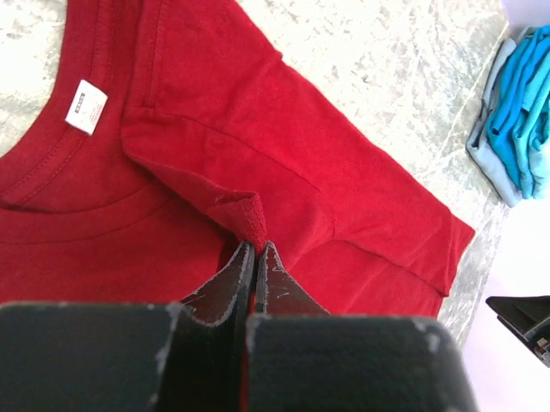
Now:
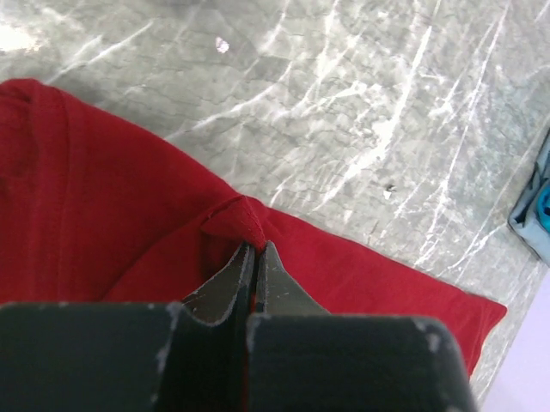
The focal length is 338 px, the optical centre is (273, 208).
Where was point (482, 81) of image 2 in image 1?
[429, 13]
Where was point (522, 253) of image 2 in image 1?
[482, 185]
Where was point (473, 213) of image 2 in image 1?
[434, 128]
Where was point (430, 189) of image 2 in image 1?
[397, 93]
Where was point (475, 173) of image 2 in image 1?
[432, 92]
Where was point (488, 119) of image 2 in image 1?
[437, 47]
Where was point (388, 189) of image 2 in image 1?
[365, 80]
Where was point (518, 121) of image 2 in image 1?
[462, 57]
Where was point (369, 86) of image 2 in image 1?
out of view
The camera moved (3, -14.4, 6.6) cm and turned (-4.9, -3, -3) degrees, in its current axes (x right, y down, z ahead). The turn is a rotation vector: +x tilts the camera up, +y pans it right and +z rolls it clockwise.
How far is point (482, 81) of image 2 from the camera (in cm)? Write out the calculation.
Same point in image 1: (429, 13)
Lens distortion: small
Corrected for the turn = (429, 13) rotated by (4.9, 3, 3) degrees = (472, -24)
Parallax in y = -24 - 81 = -105 px
Pixels from centre = -24 - 208 = -232 px
Depth = (focal length * move down - pixels from centre * move ahead) / parallax = (338 * (-14.4) - (-232) * 6.6) / (-105) = (-4867.2 - (-1531.2)) / (-105) = -3336 / (-105) = 31.8 cm
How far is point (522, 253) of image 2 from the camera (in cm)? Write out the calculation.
Same point in image 1: (482, 185)
Lens distortion: small
Corrected for the turn = (482, 185) rotated by (4.9, 3, 3) degrees = (511, 166)
Parallax in y = 166 - 253 = -87 px
Pixels from centre = 166 - 208 = -42 px
Depth = (focal length * move down - pixels from centre * move ahead) / parallax = (338 * (-14.4) - (-42) * 6.6) / (-87) = (-4867.2 - (-277.2)) / (-87) = -4590 / (-87) = 52.8 cm
